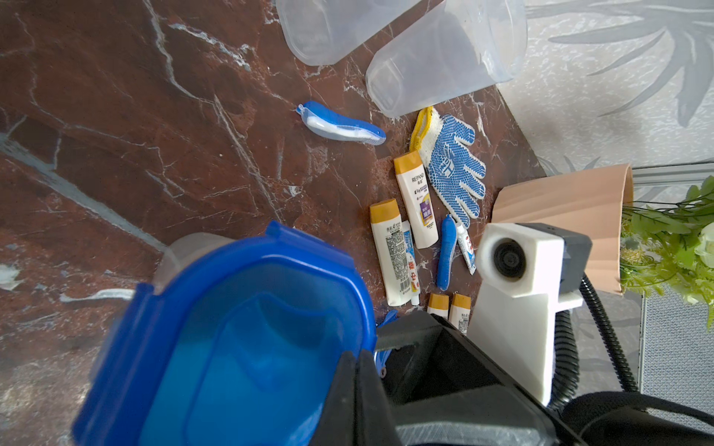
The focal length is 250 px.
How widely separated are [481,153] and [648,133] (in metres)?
0.42

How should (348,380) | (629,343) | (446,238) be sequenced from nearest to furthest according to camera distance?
(348,380) → (446,238) → (629,343)

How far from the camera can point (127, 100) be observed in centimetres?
16.3

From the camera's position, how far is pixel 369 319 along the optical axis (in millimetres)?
121

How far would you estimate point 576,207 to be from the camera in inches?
15.15

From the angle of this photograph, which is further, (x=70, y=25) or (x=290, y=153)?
(x=290, y=153)

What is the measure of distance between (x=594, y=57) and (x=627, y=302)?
53.8 centimetres

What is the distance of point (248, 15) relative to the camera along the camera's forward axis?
208 millimetres

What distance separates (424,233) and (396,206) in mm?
64

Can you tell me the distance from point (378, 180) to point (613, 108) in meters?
0.58

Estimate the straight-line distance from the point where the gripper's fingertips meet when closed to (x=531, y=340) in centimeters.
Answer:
9.8

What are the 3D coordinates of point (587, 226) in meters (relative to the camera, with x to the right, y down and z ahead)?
(0.344, 0.007, 0.369)

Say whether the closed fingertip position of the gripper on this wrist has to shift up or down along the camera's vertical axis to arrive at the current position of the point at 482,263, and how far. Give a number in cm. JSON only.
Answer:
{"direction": "up", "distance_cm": 2.8}

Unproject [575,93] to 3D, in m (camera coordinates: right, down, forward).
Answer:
(0.455, -0.249, 0.515)

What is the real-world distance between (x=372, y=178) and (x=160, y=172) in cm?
20.2

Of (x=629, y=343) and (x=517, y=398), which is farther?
(x=629, y=343)

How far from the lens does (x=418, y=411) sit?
98 millimetres

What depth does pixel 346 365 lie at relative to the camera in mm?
84

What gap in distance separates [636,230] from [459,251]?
27.1 centimetres

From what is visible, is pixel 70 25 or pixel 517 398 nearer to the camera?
pixel 517 398

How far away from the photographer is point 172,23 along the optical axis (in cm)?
17.7

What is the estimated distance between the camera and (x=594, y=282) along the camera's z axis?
393mm

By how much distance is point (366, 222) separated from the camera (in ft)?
0.97

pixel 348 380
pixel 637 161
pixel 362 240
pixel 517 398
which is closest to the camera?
pixel 348 380

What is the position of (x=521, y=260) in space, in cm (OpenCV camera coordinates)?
(8.5, 1.8, 12.6)

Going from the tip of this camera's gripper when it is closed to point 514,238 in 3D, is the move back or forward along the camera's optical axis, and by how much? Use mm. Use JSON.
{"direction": "forward", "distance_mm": 34}

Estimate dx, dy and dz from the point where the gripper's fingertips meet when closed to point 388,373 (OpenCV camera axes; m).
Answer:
(0.021, 0.041, 0.065)
